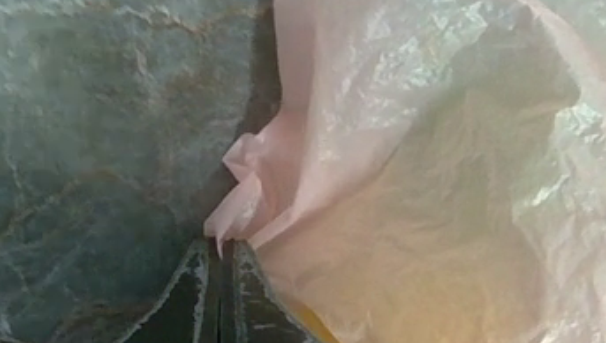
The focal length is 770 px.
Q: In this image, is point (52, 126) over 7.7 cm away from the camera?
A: Yes
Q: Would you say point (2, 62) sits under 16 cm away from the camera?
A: Yes
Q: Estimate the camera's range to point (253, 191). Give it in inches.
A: 6.1
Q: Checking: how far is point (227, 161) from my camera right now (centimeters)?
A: 14.9
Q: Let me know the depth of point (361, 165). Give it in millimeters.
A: 169
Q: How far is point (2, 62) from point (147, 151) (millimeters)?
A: 32
